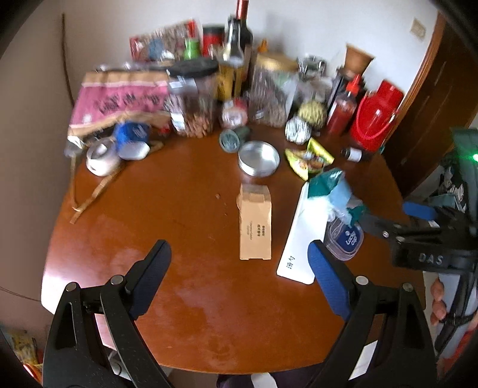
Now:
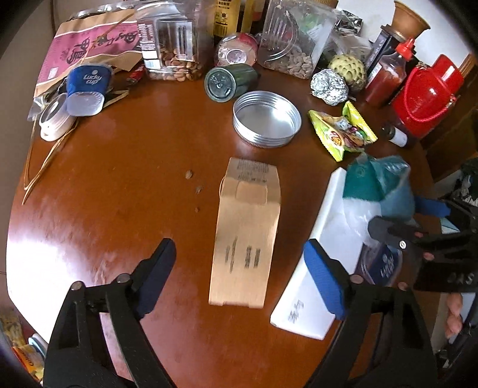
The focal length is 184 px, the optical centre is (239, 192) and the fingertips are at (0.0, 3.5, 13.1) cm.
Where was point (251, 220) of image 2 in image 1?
[258, 212]
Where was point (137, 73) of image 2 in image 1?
[166, 129]
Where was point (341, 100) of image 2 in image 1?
[306, 139]
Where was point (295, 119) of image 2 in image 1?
[276, 157]
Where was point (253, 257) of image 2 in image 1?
[261, 231]
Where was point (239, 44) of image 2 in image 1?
[236, 110]
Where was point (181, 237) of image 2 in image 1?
[217, 231]
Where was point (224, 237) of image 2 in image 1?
[245, 221]
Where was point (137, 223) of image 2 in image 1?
[186, 228]
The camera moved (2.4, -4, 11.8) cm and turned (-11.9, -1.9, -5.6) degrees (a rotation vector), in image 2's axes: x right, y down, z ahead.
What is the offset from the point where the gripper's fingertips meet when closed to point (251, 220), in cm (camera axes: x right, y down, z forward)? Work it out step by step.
In image 1: (258, 212)
Lens distortion: small
Without the rotation = (258, 212) rotated by (11.9, 1.9, 5.6) degrees = (264, 176)
Parallax in y = 176 - 220 = -44 px
Pixels from centre = 176 - 192 = -16 px
Depth = (focal length * move down - pixels from centre * move ahead) / parallax = (184 * (-4) - (-16) * 11.8) / (-44) = (-736 - (-188.8)) / (-44) = -547.2 / (-44) = 12.4 cm
Right of the camera = (x - centre x) * depth / focal length = (251 - 239) * 12.4 / 184 = 0.8 cm
Down from the camera = (y - centre y) * depth / focal length = (220 - 192) * 12.4 / 184 = 1.9 cm
Offset = (right, down, depth) - fingertips = (0.8, 1.9, 12.4) - (0.0, 3.5, 13.1) = (0.8, -1.6, -0.7) cm
Would the fingertips close on that exact spot? maybe
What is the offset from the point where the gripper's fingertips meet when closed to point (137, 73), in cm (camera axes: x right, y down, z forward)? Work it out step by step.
In image 1: (166, 129)
Lens distortion: too large to triangulate
Estimated depth: about 19.5 cm
Right of the camera: about -14.9 cm
Down from the camera: about -17.5 cm
Offset = (right, down, depth) - fingertips = (-14.9, -17.5, 19.5) - (0.0, 3.5, 13.1) = (-14.9, -21.0, 6.4) cm
Would the fingertips close on that exact spot? no
